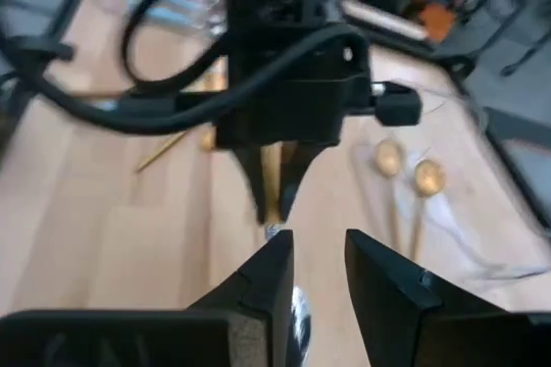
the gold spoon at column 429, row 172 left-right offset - Right 194 mm
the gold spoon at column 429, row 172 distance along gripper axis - 355 mm
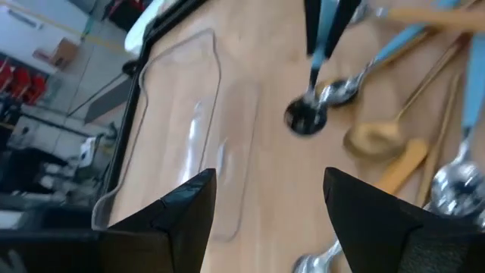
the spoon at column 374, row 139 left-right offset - Right 103 mm
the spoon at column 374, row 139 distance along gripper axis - 104 mm
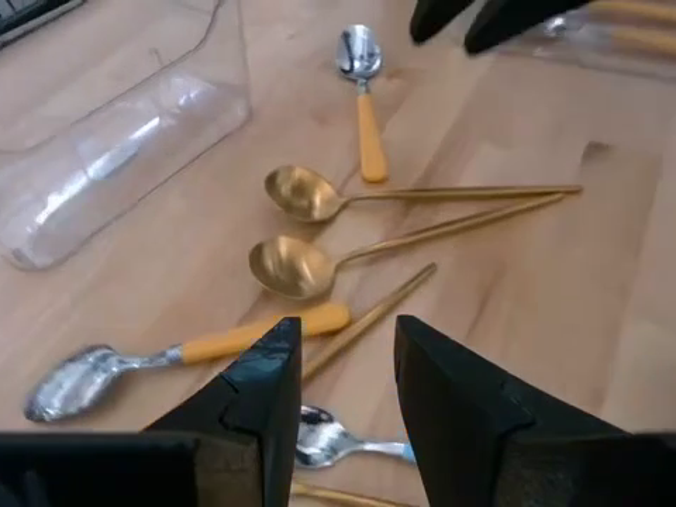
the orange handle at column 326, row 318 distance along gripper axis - 132 mm
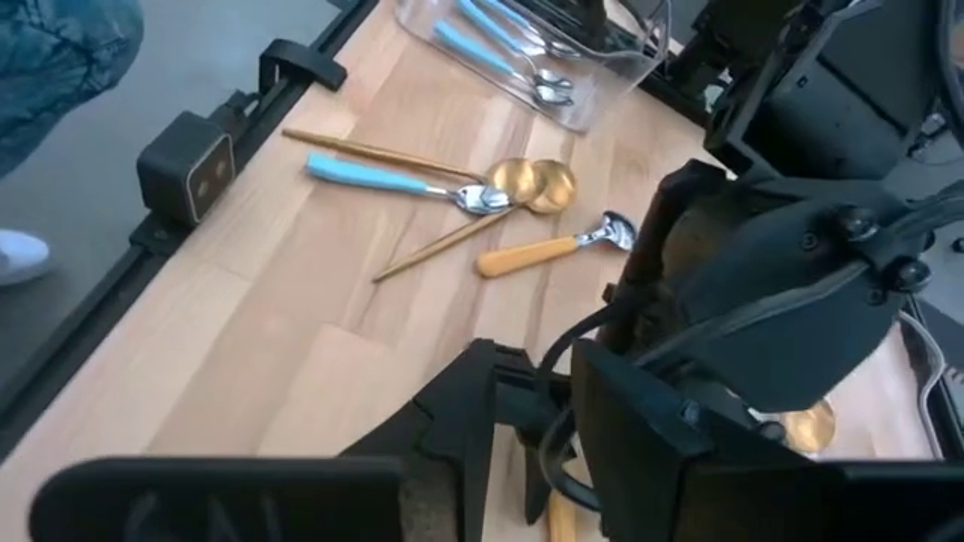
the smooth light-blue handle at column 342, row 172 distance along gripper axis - 250 mm
